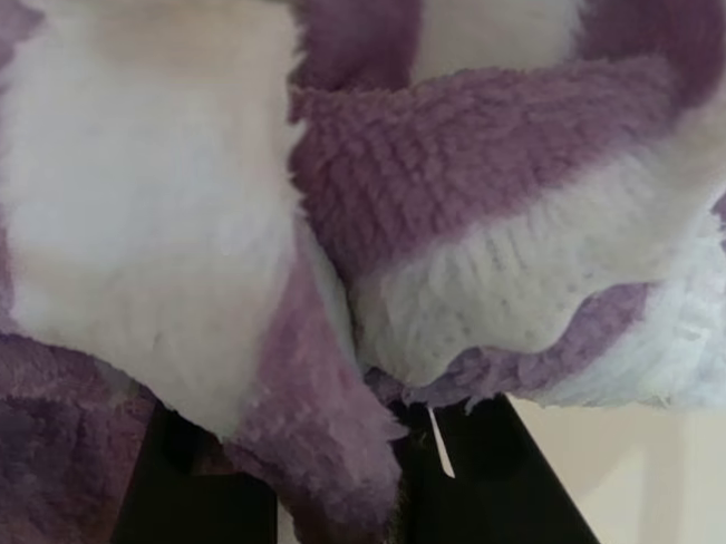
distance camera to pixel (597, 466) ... 19.1 cm
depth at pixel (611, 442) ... 19.1 cm
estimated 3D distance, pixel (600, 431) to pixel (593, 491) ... 1.5 cm
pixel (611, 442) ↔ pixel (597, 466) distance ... 0.7 cm
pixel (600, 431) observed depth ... 19.0 cm
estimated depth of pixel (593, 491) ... 19.2 cm
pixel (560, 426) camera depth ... 18.8 cm
